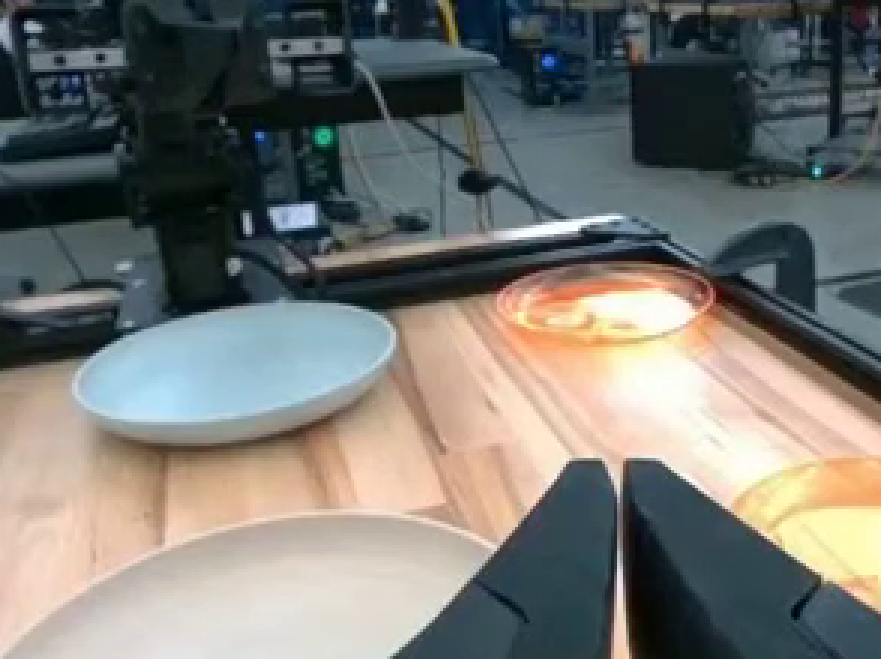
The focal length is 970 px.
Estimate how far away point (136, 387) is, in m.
0.599
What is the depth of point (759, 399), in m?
0.561
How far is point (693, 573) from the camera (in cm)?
7.7
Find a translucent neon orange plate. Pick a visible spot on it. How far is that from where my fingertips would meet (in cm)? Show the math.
Where the fingertips would meet: at (630, 493), depth ≈ 10.9 cm
Translucent neon orange plate: at (585, 304), depth ≈ 72.4 cm
Ahead = object depth - fingertip depth = 72.4 - 10.9 = 61.5 cm
Right of the fingertips ≈ 2.6 cm
Down from the fingertips ≈ -3.7 cm
Straight-line distance = √(ahead² + right² + down²) = √(61.5² + 2.6² + (-3.7)²) = 61.7 cm
